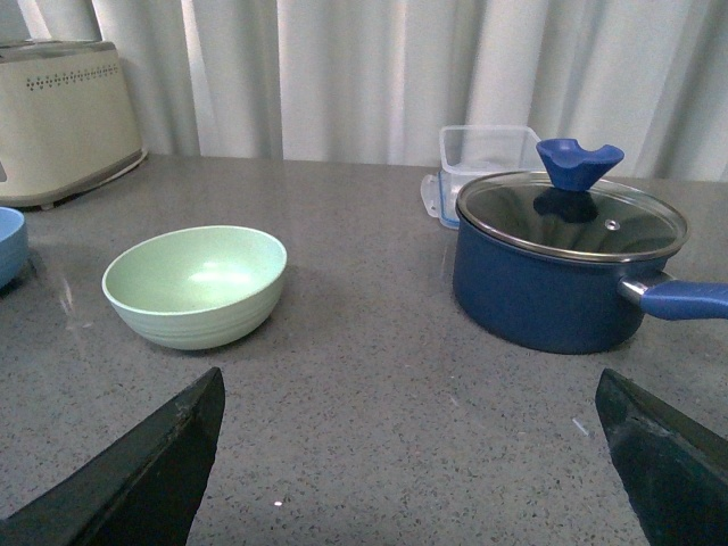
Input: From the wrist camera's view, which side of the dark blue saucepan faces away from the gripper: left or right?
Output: Right
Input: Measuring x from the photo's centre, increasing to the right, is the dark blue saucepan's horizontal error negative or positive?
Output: Positive
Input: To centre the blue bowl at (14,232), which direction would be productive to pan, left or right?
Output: Left
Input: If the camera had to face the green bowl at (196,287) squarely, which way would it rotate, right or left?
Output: Left
